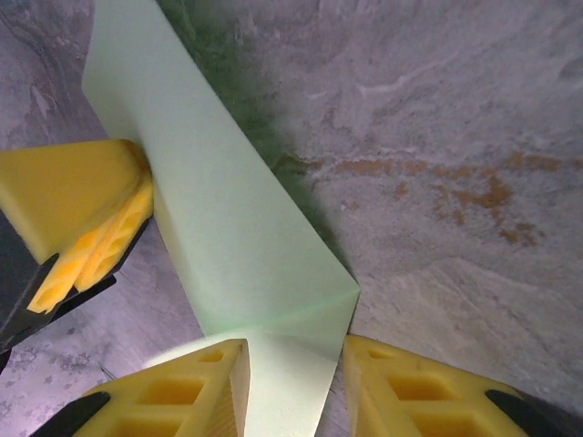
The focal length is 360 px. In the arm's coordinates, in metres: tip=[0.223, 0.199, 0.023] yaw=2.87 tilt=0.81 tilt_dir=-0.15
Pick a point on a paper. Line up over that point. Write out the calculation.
Paper: at (261, 279)
Spot straight below the gripper: (310, 341)
Offset right in the image ≈ -0.018 m
Offset up in the image ≈ 0.012 m
Image right, in the arm's axes = (cos(yaw), sin(yaw)) = (cos(2.87), sin(2.87)) = (-0.963, 0.268)
Image up, in the arm's axes = (-sin(yaw), cos(yaw)) = (-0.268, -0.963)
Move = offset right × image right + offset up × image up = -0.018 × (-0.963, 0.268) + 0.012 × (-0.268, -0.963) = (0.014, -0.016) m
Target = tip + move = (0.223, 0.199) + (0.014, -0.016) = (0.237, 0.183) m
Distance to move = √(0.014² + (-0.016)²) = 0.021 m
Already lined up (within 0.02 m)? 0.021 ≥ 0.02, so no
